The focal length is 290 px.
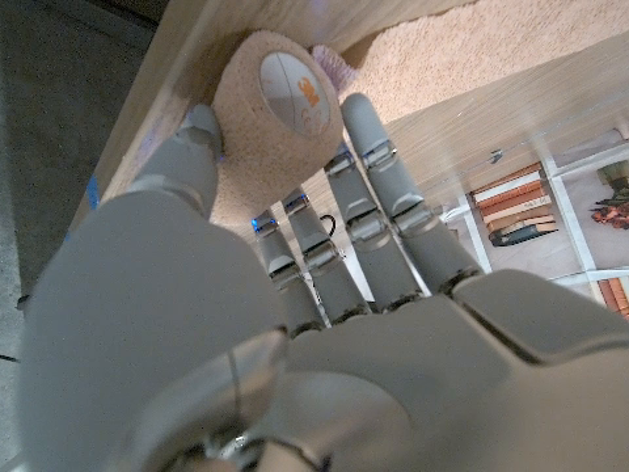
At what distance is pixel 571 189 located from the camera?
0.608m

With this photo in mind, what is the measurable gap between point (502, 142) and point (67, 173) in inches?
35.43

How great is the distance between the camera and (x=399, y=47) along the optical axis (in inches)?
5.92

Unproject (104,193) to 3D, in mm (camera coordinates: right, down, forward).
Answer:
(-137, -25, 184)

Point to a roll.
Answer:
(277, 97)

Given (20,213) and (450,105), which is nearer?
(450,105)

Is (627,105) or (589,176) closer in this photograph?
(627,105)

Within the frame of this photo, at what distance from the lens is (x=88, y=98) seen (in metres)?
0.755

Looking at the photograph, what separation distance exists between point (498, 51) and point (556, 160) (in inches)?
22.63

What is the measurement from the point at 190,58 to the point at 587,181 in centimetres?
75.1

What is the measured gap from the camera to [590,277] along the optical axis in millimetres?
600

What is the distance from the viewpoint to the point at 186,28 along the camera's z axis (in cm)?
10.7

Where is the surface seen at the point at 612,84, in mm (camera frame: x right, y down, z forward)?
(314, -147, 325)

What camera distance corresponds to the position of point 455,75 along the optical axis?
19.5 centimetres

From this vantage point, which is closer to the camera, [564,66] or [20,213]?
[564,66]

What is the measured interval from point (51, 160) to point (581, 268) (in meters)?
1.185

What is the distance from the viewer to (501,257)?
698mm

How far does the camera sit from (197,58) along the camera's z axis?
0.383ft
